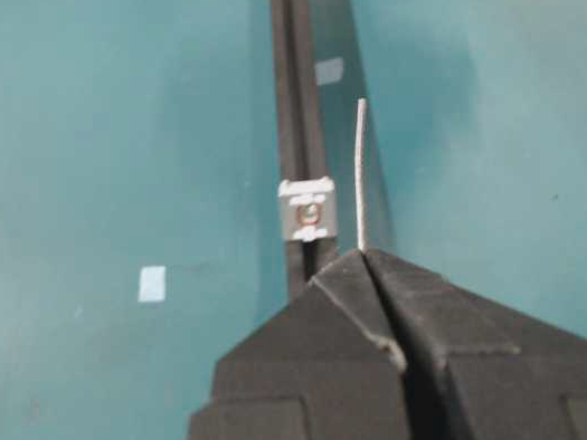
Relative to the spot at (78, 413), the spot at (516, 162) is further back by 7.2 cm.
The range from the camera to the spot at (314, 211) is 26.4 cm.
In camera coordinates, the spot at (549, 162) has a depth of 34.6 cm.
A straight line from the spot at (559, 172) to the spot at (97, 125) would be 23.2 cm long.
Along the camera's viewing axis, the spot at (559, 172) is 34.1 cm out.
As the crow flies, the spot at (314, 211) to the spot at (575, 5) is 25.2 cm.
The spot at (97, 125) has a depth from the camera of 38.1 cm.
